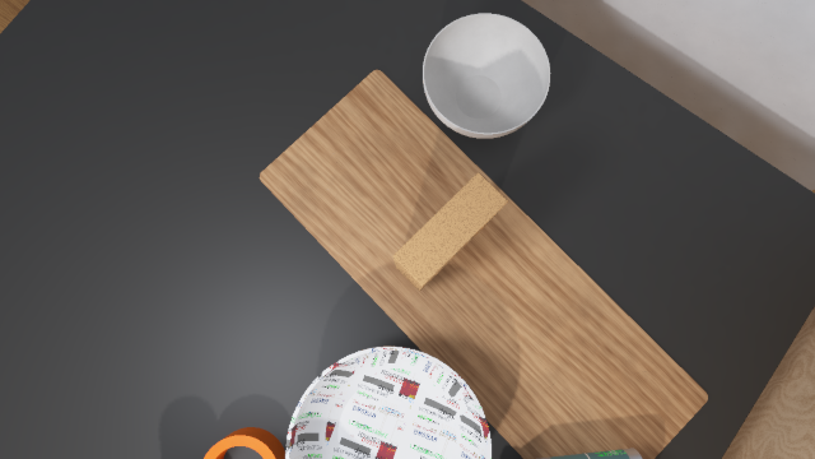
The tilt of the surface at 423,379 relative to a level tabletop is 46 degrees.
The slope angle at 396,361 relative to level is 57 degrees.
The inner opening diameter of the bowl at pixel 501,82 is 16.7 cm.
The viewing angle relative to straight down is 8 degrees.
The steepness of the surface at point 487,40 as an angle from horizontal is 58 degrees.
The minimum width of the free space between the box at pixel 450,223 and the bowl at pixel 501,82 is 7.6 cm.
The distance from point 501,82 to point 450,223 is 30.7 cm.
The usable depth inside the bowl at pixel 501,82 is 8.2 cm.
